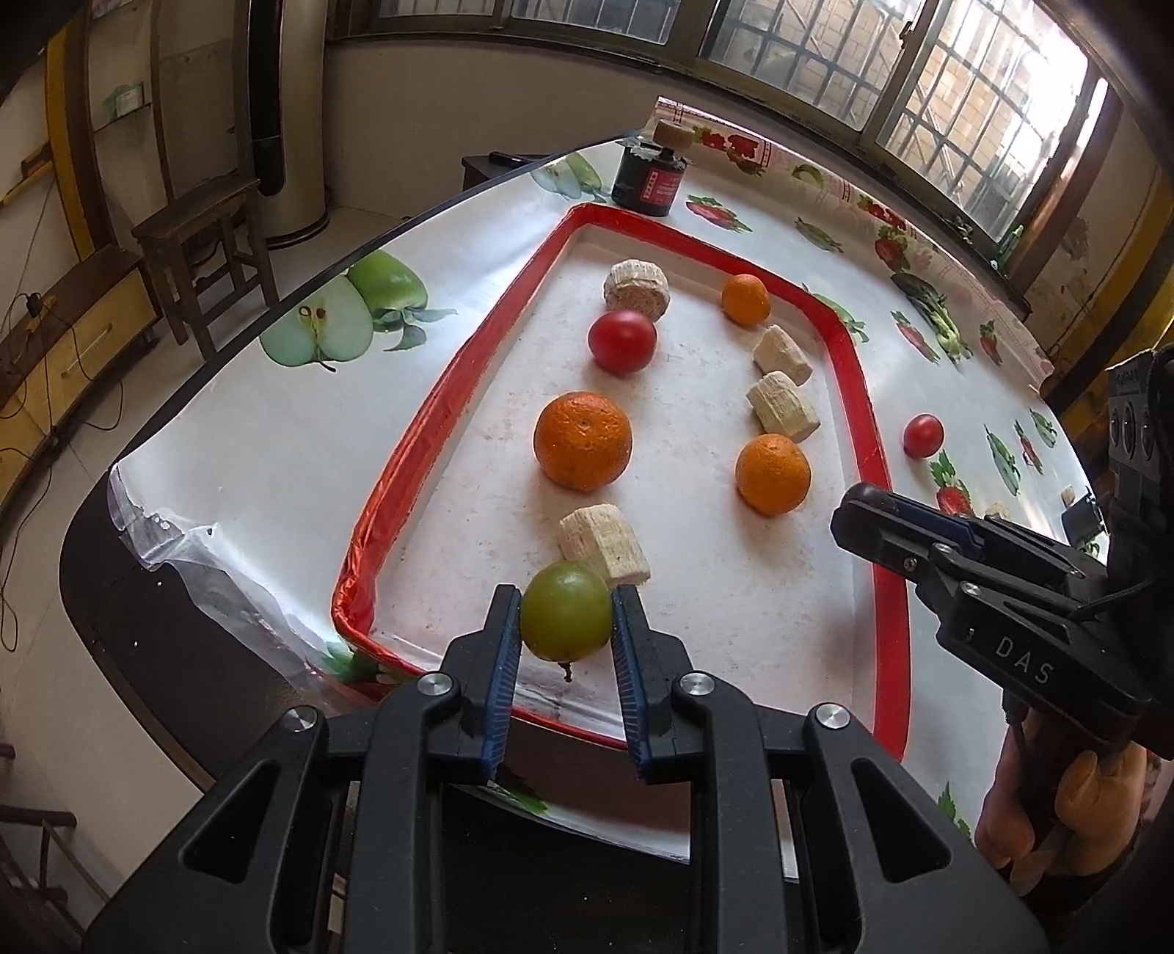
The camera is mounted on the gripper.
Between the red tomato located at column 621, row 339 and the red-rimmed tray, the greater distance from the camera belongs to the red tomato.
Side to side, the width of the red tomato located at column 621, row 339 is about 3 cm.
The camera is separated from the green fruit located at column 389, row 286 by 21 cm.
